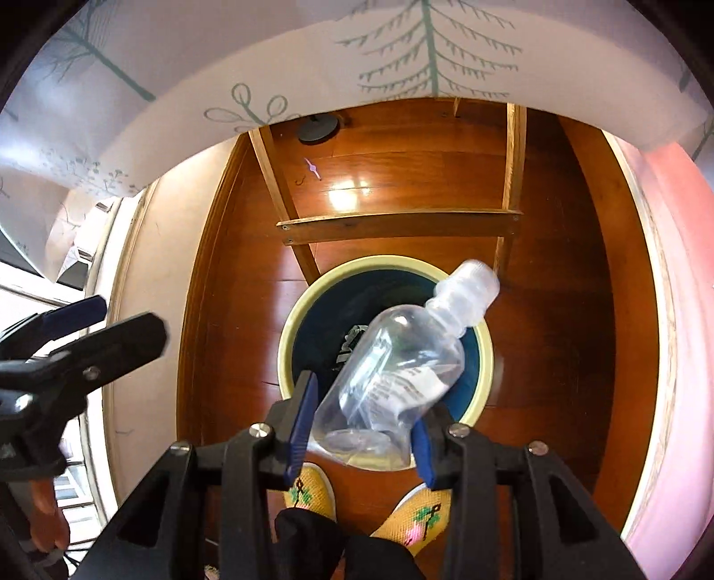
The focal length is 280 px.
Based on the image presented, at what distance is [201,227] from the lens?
0.628 metres

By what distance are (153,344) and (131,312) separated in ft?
1.746

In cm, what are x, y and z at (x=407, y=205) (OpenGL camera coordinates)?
(11.2, 23.2, -58.9)

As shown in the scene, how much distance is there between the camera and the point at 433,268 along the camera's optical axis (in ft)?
0.956

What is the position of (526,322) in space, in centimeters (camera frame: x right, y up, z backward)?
(33.2, -3.2, -46.6)

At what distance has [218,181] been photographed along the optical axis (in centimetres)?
66.0

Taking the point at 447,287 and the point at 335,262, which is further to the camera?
the point at 335,262

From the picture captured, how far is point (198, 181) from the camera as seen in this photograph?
0.590m

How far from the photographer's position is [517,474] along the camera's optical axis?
5.6 centimetres

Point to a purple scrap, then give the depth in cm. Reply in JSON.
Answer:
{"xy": [313, 168], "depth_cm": 67.7}

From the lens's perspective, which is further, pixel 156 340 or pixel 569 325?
pixel 569 325

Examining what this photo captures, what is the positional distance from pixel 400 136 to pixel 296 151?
0.305m

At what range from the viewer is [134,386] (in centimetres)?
42.1

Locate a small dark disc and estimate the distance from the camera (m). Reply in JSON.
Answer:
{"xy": [317, 130], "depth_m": 0.707}

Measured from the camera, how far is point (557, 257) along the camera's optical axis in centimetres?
46.6

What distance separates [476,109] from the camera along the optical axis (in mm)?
603

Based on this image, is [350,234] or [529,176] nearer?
[350,234]

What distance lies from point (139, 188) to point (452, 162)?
0.659 metres

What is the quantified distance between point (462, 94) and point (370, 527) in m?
0.680
